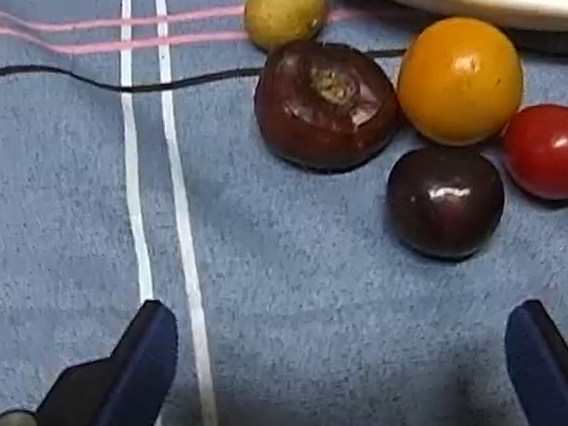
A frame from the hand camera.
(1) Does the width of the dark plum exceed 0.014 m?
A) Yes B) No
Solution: A
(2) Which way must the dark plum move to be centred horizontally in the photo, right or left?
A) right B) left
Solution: B
